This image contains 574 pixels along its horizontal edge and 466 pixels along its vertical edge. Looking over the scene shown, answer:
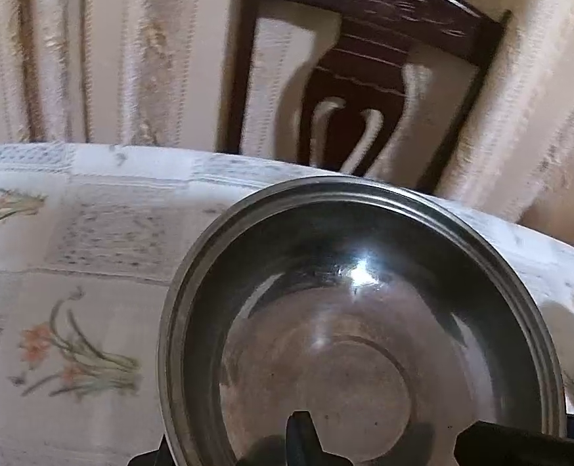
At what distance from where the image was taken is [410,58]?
23.27 inches

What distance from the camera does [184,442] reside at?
0.263 feet

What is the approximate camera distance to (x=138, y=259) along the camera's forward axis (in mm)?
258

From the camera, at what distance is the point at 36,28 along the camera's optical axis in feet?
1.447

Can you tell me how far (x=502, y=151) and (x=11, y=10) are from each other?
727mm

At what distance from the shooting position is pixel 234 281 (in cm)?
13.6

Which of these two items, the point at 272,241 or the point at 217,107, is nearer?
the point at 272,241

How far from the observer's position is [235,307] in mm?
138

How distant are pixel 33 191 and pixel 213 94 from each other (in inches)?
14.98

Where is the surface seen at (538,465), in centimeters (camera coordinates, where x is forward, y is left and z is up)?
(8.9, -7.9, -6.3)

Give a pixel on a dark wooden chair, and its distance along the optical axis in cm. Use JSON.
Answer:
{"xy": [370, 63], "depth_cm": 56.0}

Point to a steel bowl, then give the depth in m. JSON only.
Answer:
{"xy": [356, 371], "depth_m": 0.154}

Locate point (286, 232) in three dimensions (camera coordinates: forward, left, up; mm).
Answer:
(148, 0, 0)

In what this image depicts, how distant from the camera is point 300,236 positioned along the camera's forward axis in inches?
6.00

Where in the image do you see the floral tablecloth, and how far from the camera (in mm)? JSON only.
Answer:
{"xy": [28, 279], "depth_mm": 222}

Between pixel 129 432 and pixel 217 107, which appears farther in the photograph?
pixel 217 107

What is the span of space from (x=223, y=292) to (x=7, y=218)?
0.227m

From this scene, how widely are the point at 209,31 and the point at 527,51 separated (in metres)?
0.439

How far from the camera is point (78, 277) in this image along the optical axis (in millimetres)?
235

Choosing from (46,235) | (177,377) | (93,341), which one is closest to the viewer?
(177,377)
